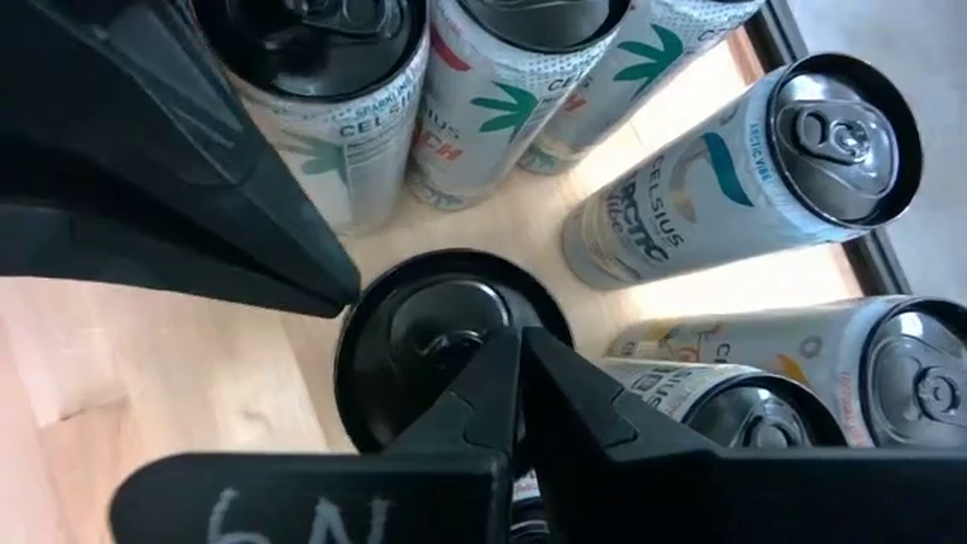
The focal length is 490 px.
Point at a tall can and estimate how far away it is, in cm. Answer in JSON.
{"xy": [790, 174], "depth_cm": 13.6}
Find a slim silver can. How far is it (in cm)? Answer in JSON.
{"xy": [874, 349], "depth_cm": 13.4}
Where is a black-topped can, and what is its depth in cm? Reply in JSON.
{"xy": [324, 58], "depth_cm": 11.2}
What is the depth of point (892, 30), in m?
1.61
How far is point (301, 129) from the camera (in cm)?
11.8
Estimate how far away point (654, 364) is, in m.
0.16
